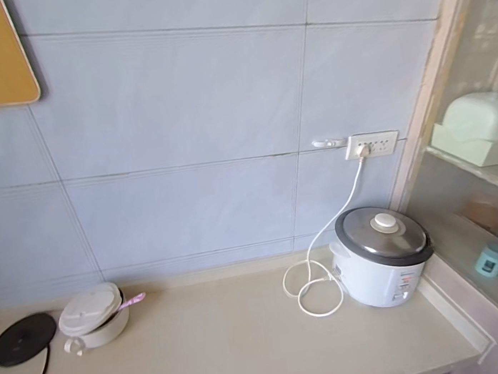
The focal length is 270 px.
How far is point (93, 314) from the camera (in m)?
0.67
